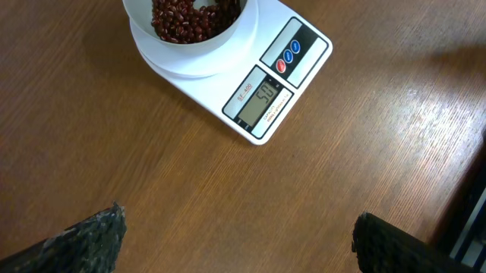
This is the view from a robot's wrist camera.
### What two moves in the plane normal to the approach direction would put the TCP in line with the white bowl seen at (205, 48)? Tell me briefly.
Move 3.8 centimeters left and 4.3 centimeters up.

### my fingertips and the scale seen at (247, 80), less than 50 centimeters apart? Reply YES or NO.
YES

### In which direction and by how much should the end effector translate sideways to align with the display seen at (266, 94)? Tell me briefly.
Around 2.6 centimeters right.

